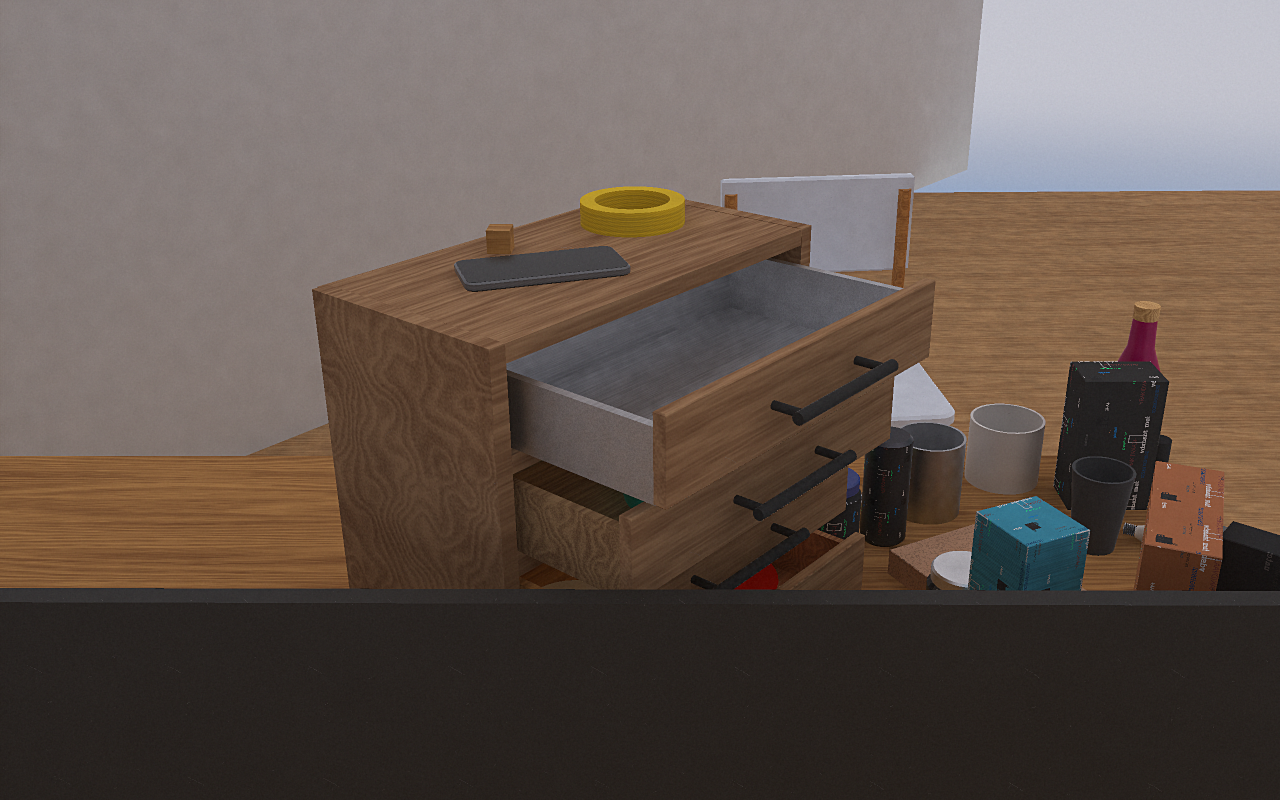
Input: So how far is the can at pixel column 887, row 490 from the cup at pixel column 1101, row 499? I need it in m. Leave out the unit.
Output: 0.23
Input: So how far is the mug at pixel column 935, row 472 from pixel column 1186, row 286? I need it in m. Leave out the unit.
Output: 3.59
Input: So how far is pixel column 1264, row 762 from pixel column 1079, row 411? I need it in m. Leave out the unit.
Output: 0.57
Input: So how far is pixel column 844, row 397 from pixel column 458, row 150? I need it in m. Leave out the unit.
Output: 2.89
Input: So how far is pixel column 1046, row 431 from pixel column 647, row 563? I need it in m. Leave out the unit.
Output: 2.75
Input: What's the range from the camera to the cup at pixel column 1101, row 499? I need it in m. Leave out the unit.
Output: 1.38
